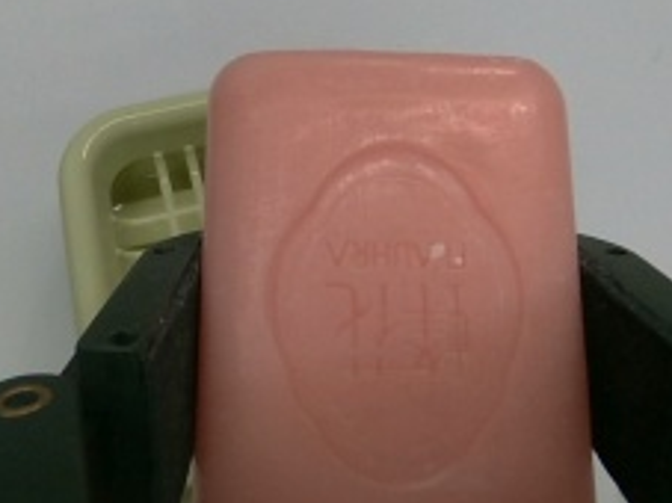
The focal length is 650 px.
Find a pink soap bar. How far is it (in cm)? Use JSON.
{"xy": [395, 457], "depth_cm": 7.5}
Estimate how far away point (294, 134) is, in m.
0.08
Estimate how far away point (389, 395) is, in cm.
7.7
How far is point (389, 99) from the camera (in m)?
0.09
